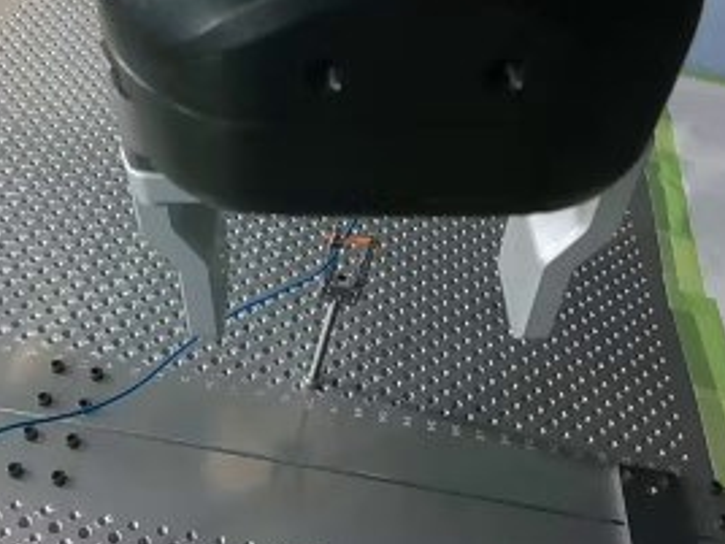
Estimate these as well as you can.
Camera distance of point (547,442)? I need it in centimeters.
67.2 centimeters
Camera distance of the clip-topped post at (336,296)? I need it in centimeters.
58.1 centimeters
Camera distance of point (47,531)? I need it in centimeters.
53.4 centimeters
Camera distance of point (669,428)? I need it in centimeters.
70.9 centimeters
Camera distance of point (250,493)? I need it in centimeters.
58.4 centimeters
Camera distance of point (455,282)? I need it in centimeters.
77.5 centimeters
